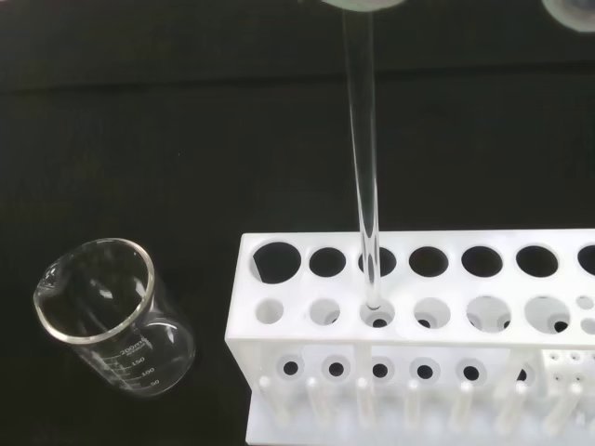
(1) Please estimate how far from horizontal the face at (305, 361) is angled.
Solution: 8°
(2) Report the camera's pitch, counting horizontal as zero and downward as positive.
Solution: 53°
